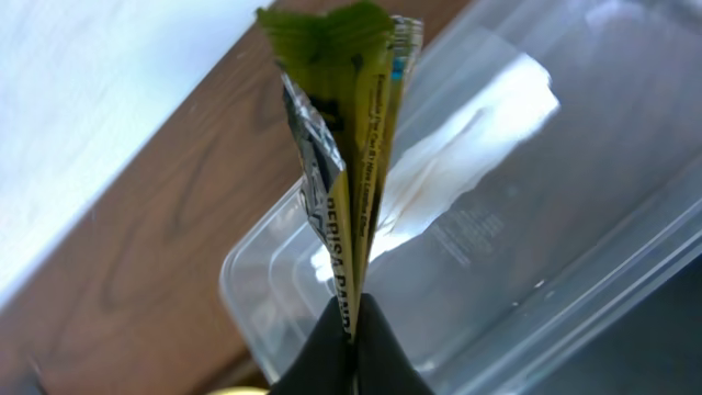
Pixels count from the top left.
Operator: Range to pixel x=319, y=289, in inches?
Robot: about 10.9 inches
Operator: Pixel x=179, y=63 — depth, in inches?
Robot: about 13.7 inches
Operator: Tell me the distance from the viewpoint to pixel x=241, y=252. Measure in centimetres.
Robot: about 31.5 centimetres
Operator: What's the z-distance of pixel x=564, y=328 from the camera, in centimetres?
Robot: about 22.0 centimetres
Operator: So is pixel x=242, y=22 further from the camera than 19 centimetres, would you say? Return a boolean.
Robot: true
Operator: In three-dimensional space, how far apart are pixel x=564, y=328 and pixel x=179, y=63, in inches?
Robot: about 15.4 inches
